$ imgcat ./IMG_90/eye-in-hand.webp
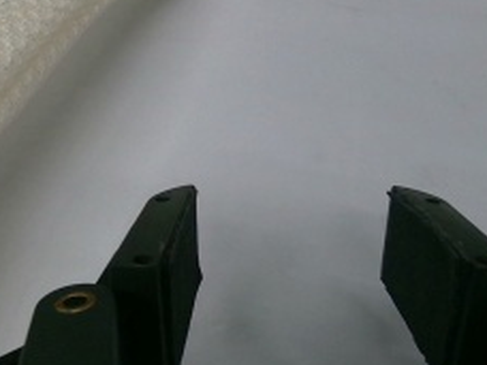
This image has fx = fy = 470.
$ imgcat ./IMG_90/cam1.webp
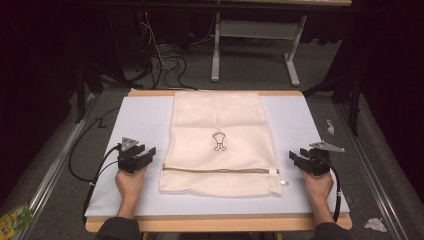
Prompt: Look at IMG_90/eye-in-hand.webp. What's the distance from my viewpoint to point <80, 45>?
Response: The camera depth at point <80, 45> is 7.5 inches.

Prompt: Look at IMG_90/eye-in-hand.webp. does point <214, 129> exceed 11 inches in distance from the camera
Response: no

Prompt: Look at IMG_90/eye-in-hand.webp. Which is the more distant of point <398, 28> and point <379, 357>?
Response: Between point <398, 28> and point <379, 357>, the object deeper in the scene is point <398, 28>.

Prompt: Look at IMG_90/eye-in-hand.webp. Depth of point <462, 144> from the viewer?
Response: As far as I can tell, point <462, 144> is 5.7 inches from the camera.

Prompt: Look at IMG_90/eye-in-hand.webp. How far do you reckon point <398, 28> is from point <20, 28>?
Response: The direct distance between point <398, 28> and point <20, 28> works out to 5.2 inches.

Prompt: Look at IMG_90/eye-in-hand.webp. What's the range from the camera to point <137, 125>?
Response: The estimated depth of point <137, 125> from the camera is 6.4 inches.

